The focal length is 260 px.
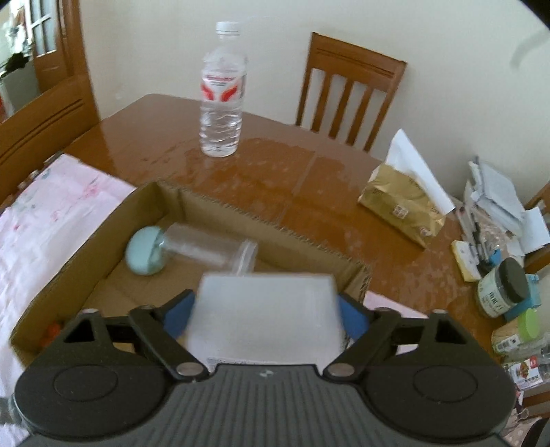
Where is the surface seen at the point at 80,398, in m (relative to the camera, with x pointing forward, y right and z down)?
(0.036, -0.041, 0.036)

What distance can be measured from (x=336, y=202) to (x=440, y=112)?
0.879m

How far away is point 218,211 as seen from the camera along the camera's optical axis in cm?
25.7

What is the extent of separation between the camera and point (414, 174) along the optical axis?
300 millimetres

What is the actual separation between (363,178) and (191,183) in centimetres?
28.6

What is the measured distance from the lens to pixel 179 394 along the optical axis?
0.150 ft

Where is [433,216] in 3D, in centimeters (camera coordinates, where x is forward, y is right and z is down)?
(30.3, 23.3, -2.8)

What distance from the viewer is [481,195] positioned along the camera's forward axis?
2.253 ft

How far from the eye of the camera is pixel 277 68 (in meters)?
0.956

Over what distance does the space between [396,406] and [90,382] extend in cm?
6.9

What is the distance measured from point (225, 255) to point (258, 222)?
0.044 meters

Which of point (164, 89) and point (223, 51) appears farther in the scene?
point (164, 89)

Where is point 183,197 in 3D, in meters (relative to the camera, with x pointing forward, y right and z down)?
(0.264, -0.091, -0.042)

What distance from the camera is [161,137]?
43.0cm

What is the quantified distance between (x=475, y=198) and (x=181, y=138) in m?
0.975

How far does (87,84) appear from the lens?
39.6 cm

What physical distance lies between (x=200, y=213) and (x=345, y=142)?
0.953m

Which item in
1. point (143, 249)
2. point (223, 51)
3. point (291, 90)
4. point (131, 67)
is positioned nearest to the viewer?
point (143, 249)

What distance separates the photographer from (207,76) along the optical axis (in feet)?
0.971

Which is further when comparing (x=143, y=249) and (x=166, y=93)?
(x=166, y=93)

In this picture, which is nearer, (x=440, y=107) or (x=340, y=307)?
(x=340, y=307)

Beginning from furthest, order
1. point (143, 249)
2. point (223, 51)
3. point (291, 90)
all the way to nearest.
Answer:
1. point (291, 90)
2. point (223, 51)
3. point (143, 249)

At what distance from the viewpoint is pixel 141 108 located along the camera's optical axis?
499 millimetres
